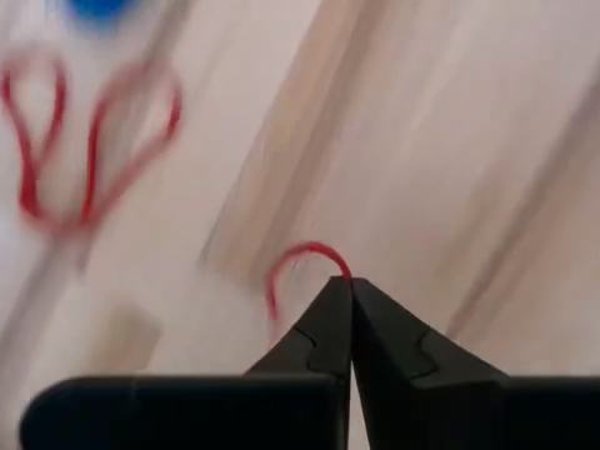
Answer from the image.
| farther one between pixel (583, 201) and pixel (61, 295) | pixel (61, 295) |
| pixel (364, 109) camera distance | 13.7 cm |
| line length pixel (61, 295) to pixel (178, 354) | 5.4 cm |
| distance from camera to pixel (76, 21) | 15.7 cm |
